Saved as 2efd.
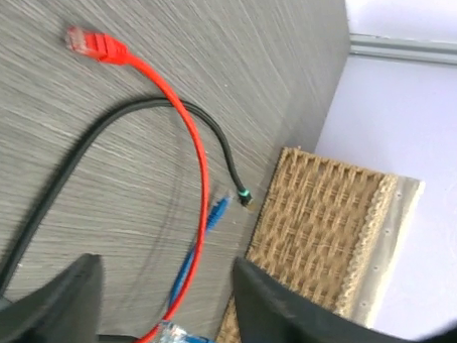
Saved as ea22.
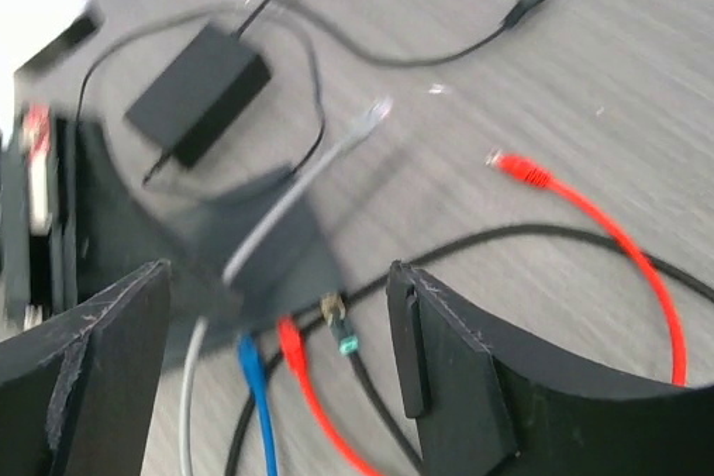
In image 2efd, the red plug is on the left.
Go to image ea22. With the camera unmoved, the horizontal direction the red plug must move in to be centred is left.
